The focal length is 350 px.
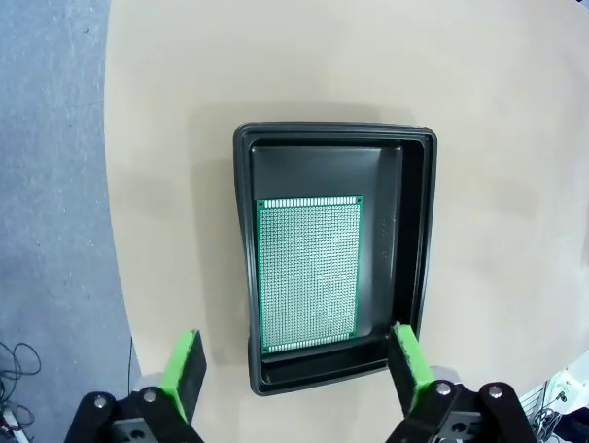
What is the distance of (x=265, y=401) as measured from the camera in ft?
0.90

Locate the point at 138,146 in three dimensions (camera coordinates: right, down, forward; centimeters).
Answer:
(-10.0, -4.8, 20.7)

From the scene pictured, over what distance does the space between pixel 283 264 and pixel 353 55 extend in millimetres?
159

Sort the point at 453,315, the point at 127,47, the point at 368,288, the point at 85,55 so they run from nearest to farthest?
the point at 127,47
the point at 368,288
the point at 453,315
the point at 85,55

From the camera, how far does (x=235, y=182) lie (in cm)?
20.0

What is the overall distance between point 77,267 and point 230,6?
1.09m

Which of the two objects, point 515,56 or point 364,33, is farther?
point 515,56

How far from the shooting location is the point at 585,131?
1.107 ft

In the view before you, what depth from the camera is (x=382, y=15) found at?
23.4cm

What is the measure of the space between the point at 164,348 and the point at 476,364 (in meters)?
0.34

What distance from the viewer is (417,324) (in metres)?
0.26

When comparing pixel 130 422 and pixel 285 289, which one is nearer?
pixel 130 422

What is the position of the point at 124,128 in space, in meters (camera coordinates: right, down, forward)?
(-0.109, -0.060, 0.202)

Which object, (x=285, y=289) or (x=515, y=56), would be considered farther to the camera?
(x=515, y=56)

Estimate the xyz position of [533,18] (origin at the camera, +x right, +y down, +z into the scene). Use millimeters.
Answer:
(266, -228, 279)

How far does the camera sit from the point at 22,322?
0.97m

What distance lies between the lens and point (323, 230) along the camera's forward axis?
0.25 metres

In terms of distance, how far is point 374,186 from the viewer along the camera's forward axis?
0.25 meters

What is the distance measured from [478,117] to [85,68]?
3.578 feet

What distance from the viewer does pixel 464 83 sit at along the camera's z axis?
26.6 cm

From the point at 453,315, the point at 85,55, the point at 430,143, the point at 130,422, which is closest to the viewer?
the point at 130,422

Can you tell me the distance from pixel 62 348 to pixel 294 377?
1.21m

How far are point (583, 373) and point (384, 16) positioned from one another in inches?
38.26
